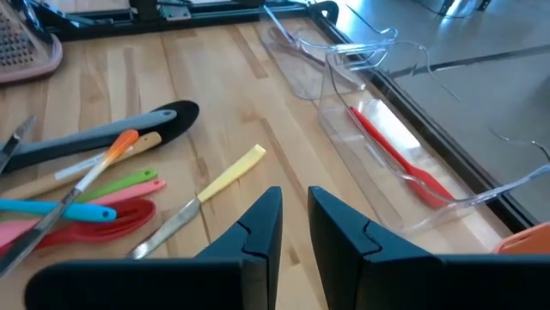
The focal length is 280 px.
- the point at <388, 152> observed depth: 17 inches
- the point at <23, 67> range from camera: 17 inches
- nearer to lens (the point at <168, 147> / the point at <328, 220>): the point at <328, 220>
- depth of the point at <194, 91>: 18 inches
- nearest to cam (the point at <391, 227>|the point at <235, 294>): the point at <235, 294>
